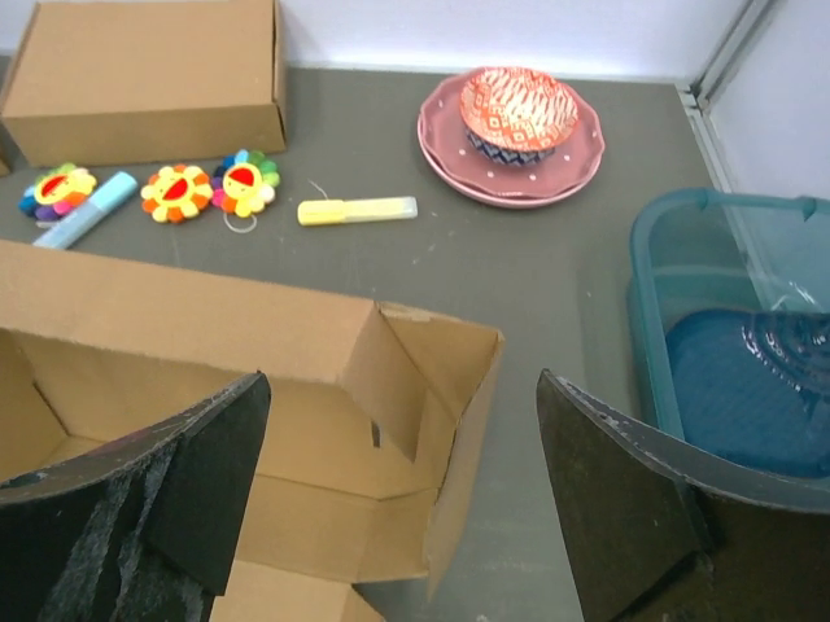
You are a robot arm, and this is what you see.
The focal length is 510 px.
hmm, the paper box seen at column 170, row 324... left of my hand or right?
Options: right | left
left
How much does the wrist need to advance for the fingertips to be even with the paper box seen at column 170, row 324?
Options: 3.7 cm | 2.7 cm | 7.5 cm | 5.3 cm
7.5 cm
